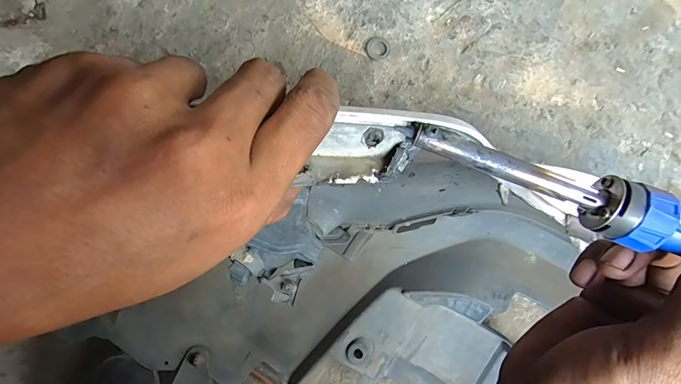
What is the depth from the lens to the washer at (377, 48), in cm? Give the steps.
Edges: (364, 48), (390, 48)
Physical size parallel to the image plane ≈ 4.7 cm
Apparent size = 390 - 364 = 26 px
Focal length ≈ 350 px
Distance = focal length · physical size / apparent size = 350 · 4.7 / 26 = 63.3 cm
